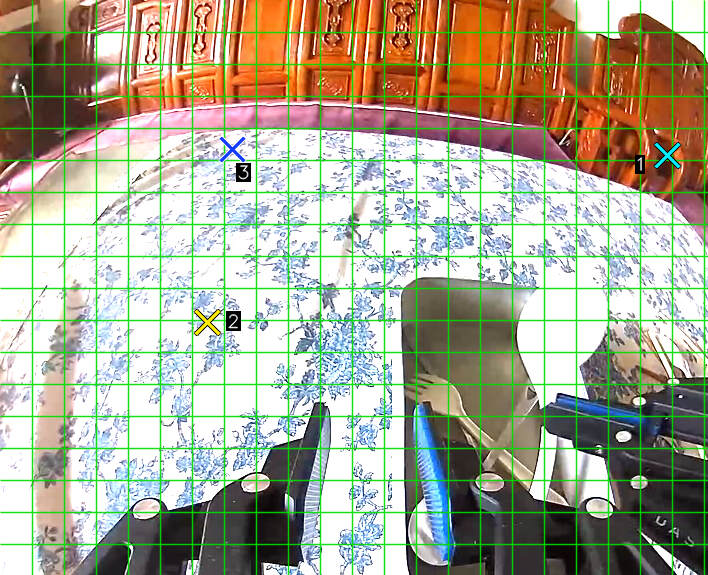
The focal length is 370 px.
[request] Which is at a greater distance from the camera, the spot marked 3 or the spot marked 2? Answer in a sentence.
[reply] That's the spot marked 3.
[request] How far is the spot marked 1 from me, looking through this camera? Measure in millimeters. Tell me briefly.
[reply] 646 mm or so.
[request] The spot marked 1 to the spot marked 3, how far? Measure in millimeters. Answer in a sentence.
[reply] It's about 1009 mm.
